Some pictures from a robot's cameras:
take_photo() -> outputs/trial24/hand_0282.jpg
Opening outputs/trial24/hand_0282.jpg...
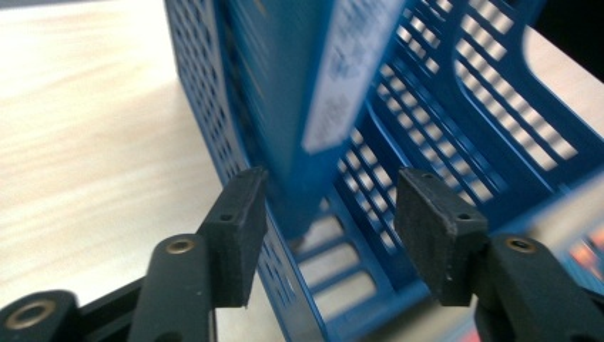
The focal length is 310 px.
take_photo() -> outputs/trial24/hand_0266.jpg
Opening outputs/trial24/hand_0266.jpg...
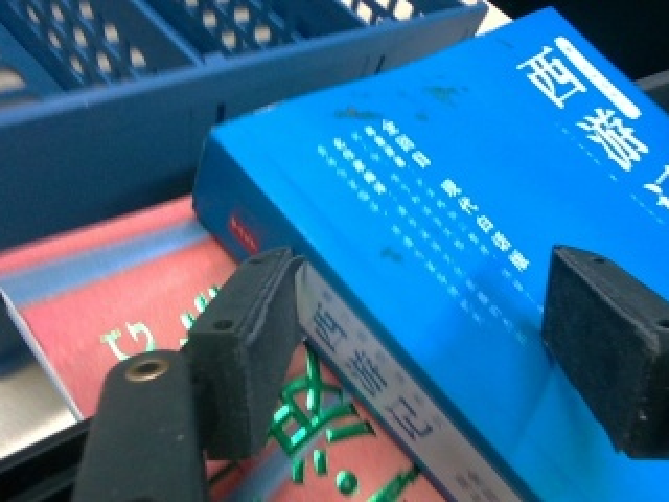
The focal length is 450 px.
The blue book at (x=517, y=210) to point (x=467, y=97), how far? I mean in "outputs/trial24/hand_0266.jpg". 4.5 cm
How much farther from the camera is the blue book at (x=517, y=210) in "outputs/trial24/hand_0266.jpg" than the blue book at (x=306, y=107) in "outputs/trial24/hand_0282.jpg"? 3.3 cm
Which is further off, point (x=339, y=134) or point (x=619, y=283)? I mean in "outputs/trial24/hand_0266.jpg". point (x=339, y=134)
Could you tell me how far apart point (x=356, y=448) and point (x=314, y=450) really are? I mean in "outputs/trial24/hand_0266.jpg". 1.0 cm
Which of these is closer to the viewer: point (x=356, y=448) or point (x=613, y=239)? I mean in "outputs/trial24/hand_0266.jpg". point (x=356, y=448)
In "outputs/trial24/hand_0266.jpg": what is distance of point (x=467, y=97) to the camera 14.9 cm
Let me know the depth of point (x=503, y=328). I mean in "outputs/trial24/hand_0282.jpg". 6.2 cm
